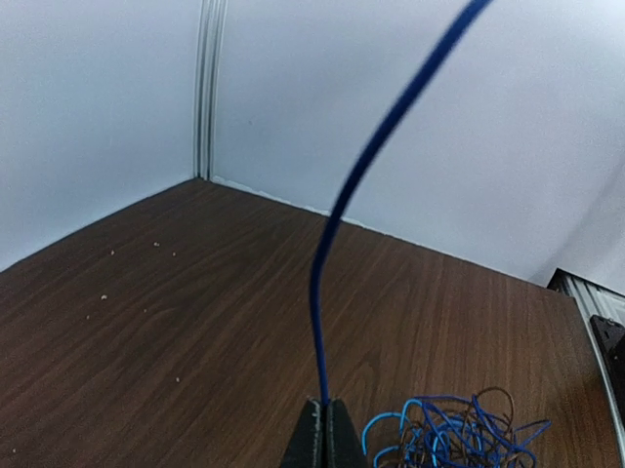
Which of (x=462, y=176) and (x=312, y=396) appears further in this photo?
(x=462, y=176)

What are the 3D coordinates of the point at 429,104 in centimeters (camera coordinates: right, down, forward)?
(16.2, -20.9, 44.5)

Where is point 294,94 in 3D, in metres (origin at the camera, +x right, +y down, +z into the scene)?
(-0.045, -0.255, 0.518)

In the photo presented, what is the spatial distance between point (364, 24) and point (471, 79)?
0.596 ft

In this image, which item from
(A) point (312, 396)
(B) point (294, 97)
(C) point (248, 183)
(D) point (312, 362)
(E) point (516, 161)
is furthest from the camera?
(C) point (248, 183)

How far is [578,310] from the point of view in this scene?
14.81 inches

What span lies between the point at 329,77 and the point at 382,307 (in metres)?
0.369

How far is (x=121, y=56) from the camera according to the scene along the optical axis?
0.380 metres

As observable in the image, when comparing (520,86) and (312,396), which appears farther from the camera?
(520,86)

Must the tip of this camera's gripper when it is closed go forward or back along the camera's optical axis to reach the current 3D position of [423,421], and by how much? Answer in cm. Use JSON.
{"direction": "forward", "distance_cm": 13.0}

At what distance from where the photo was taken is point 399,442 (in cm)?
20.6

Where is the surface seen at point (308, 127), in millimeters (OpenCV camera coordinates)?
(-22, -199, 535)

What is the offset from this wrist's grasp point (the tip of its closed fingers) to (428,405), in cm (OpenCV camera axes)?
(8.5, 7.7, 14.1)

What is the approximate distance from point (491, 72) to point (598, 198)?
26.0 cm

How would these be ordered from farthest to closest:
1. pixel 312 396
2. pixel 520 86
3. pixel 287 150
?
pixel 287 150 > pixel 520 86 > pixel 312 396

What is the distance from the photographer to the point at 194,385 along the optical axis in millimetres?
227

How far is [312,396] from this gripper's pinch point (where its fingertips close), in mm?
158

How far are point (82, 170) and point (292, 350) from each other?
40.5 centimetres

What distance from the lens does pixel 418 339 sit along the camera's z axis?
306mm

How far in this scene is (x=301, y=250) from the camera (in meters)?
0.423

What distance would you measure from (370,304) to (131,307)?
0.248m

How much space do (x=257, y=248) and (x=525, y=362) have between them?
0.345 m

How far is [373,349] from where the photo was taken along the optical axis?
290 millimetres

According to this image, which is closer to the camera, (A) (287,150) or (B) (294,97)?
(B) (294,97)

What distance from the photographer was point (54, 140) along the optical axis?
33.2cm

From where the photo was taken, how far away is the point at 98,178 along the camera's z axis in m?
0.425

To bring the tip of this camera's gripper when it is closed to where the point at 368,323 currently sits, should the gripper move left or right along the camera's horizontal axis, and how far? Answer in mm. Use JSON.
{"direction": "right", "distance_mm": 47}
